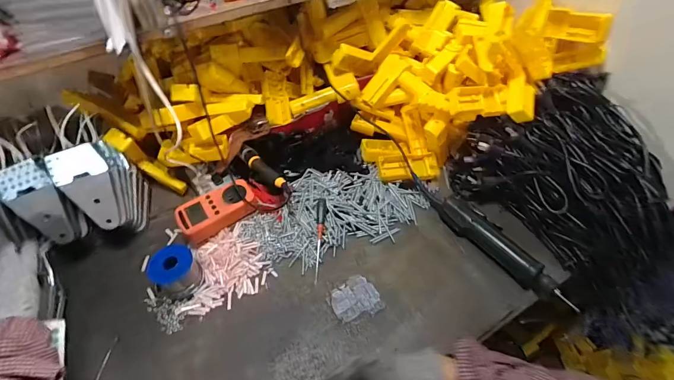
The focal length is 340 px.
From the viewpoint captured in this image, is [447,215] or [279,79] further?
[279,79]

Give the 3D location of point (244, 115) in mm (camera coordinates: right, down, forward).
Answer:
(-175, -141, 645)

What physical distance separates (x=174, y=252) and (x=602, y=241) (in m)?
0.662

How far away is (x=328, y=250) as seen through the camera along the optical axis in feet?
1.933

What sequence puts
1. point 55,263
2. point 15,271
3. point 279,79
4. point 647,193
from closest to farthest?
point 15,271
point 647,193
point 55,263
point 279,79

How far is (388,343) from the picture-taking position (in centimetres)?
48.3

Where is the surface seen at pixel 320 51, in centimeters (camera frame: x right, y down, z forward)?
(-3.3, -28.2, 69.7)

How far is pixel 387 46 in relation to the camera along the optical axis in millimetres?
685

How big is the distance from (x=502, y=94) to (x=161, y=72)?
0.642 m

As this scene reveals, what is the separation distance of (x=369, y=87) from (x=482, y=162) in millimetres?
286

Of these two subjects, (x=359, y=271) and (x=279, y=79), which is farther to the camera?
(x=279, y=79)

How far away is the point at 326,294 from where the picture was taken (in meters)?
0.538

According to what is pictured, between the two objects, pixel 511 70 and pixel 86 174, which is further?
pixel 511 70

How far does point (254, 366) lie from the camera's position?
480mm

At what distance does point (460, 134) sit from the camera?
2.265 feet

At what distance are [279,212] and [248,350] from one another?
0.747ft

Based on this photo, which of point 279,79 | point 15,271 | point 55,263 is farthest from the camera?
point 279,79

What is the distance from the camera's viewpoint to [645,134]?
1.868 ft

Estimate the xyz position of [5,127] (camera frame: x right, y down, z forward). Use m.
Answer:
(-0.508, -0.096, 0.523)

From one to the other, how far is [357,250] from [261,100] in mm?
339

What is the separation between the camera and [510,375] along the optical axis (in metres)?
0.404

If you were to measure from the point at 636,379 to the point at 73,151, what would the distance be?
4.205 feet

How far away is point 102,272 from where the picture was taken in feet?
1.938
